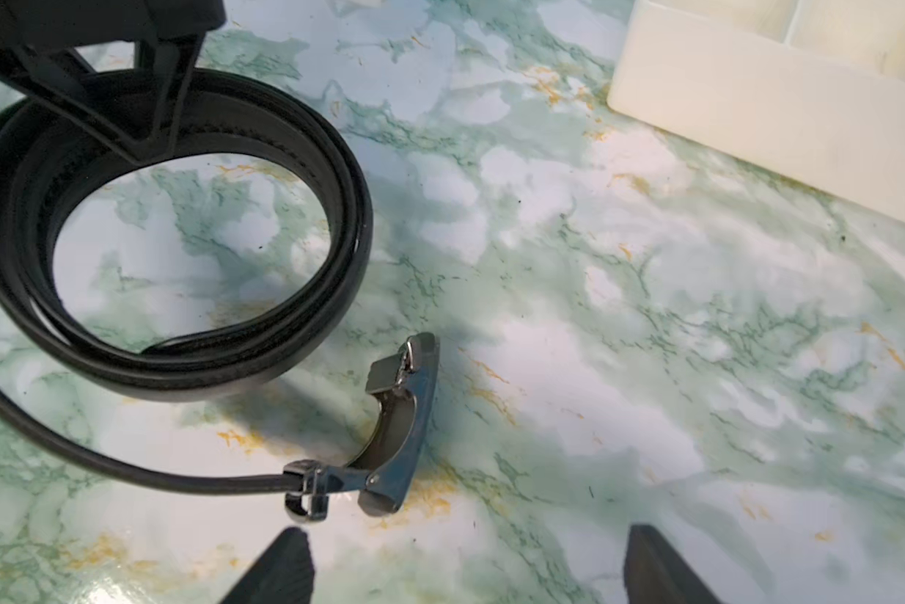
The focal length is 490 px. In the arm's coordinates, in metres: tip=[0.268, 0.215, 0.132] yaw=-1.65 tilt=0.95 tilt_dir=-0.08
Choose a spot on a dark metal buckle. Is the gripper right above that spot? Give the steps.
Dark metal buckle: at (400, 383)
Spot straight below the gripper: (456, 556)
Offset right in the image ≈ -0.023 m
Offset up in the image ≈ 0.058 m
Image right, in the arm's axes = (cos(yaw), sin(yaw)) = (cos(-1.65), sin(-1.65)) = (-0.079, -0.997)
Image up, in the arm's axes = (-sin(yaw), cos(yaw)) = (0.997, -0.079)
Move = offset right × image right + offset up × image up = -0.023 × (-0.079, -0.997) + 0.058 × (0.997, -0.079) = (0.060, 0.018) m
Target = tip + move = (0.268, 0.215) + (0.060, 0.018) = (0.328, 0.233) m
Distance to move = √(0.060² + 0.018²) = 0.063 m
Lined up (within 0.02 m)? 0.063 ≥ 0.02, so no
